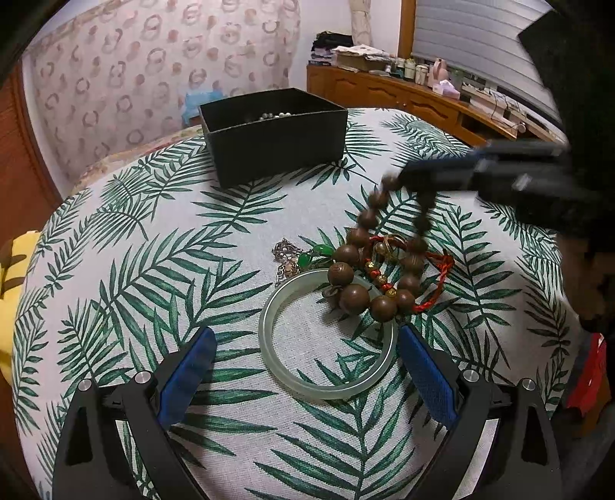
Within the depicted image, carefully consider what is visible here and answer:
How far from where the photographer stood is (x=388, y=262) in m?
0.150

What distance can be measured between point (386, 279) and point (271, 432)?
10.6 cm

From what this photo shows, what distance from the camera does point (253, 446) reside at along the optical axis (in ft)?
0.271

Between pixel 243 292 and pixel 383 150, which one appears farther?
pixel 383 150

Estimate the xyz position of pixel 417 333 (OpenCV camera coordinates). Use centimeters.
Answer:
(5.2, 3.4, 10.0)

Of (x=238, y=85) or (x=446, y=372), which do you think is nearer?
(x=446, y=372)

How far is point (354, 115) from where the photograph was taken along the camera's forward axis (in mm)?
330

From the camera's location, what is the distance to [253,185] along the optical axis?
0.201m

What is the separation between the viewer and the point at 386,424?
0.089 meters

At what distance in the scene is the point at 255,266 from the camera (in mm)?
146

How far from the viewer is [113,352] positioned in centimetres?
10.3

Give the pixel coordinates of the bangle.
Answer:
(327, 335)

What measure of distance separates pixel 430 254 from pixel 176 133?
4.594 feet

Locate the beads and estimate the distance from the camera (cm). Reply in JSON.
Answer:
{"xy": [382, 279], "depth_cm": 13.5}

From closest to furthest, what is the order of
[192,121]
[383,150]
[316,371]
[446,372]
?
[446,372]
[316,371]
[383,150]
[192,121]

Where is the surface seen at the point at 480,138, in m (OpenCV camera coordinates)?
(0.878, -0.624, 0.835)

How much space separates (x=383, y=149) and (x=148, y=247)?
0.271m

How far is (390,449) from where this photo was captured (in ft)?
0.265

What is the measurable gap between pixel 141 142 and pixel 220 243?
6.823ft
